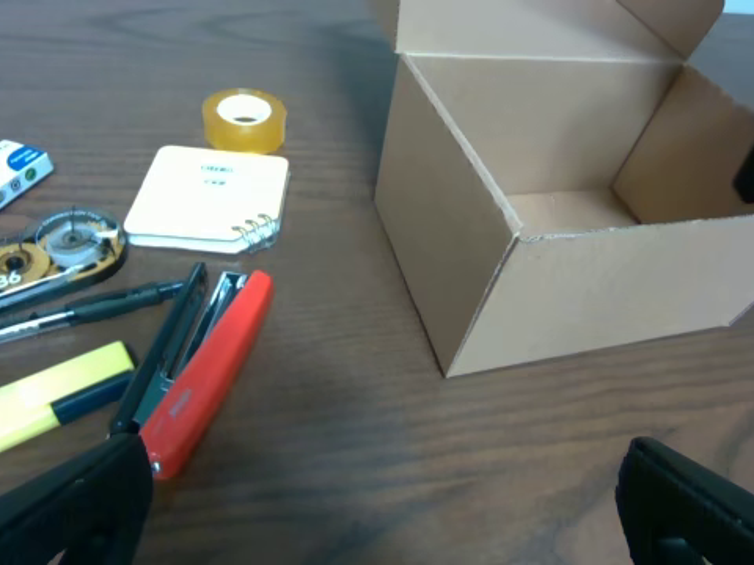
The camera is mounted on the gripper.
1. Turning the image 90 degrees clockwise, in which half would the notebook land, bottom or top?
Top
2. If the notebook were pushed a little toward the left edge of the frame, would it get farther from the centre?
Yes
